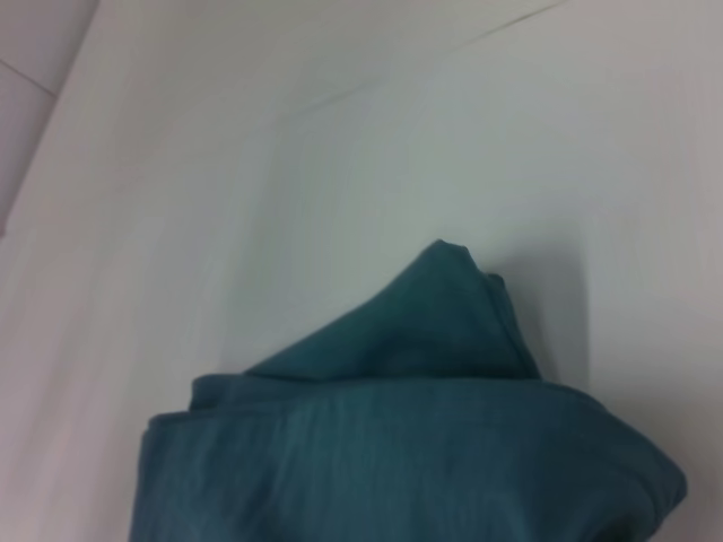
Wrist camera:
- the surface at [475, 281] depth: 313mm.
- closer one (the surface at [118, 123], the surface at [136, 394]): The surface at [136, 394].
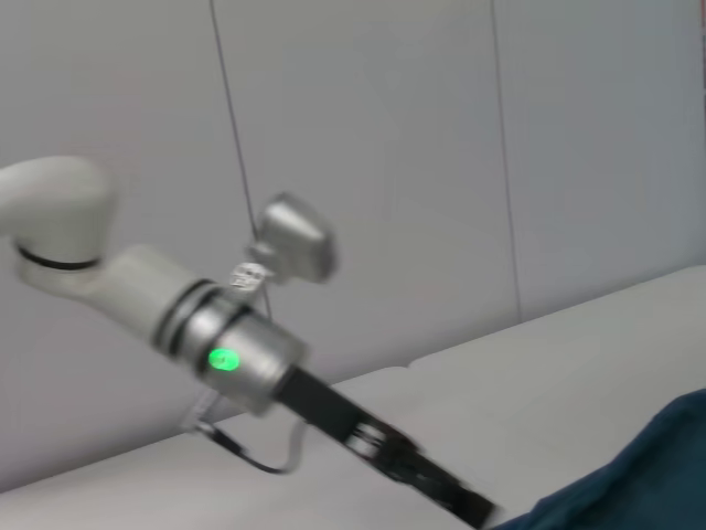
- the surface at [606, 76] depth: 1024mm.
- closer one (the surface at [634, 122], the surface at [322, 25]): The surface at [322, 25].
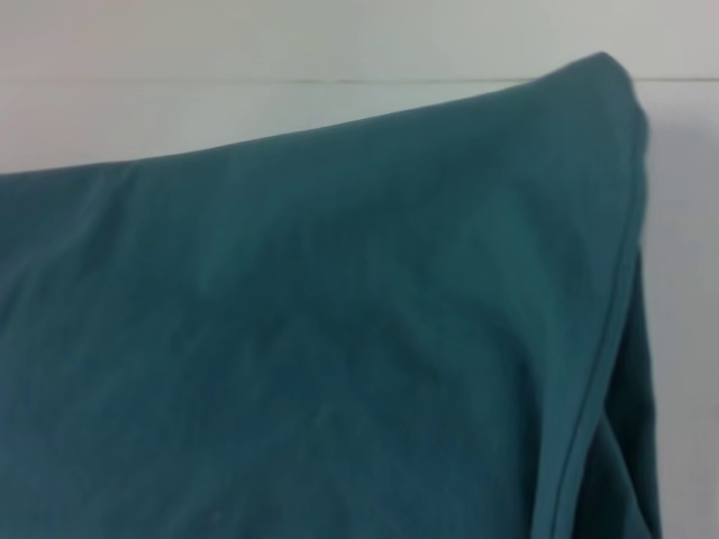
- the surface at [635, 39] depth: 317mm.
- closer one (the surface at [599, 82], the surface at [608, 383]): The surface at [608, 383].
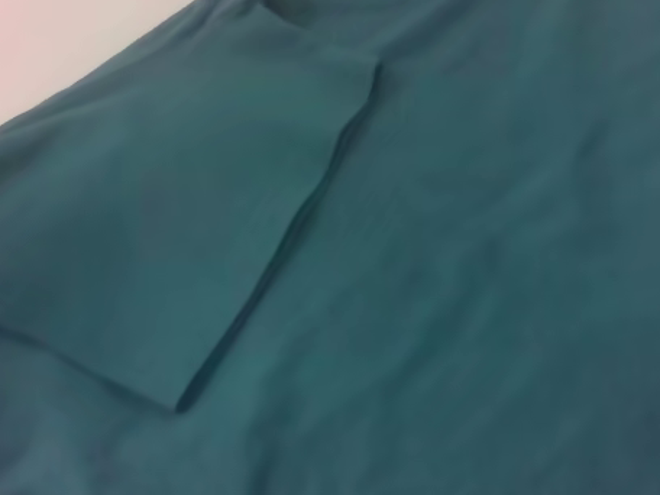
- the surface at [75, 164] depth: 416mm.
- closer one (the surface at [591, 269], the surface at [319, 97]): The surface at [591, 269].
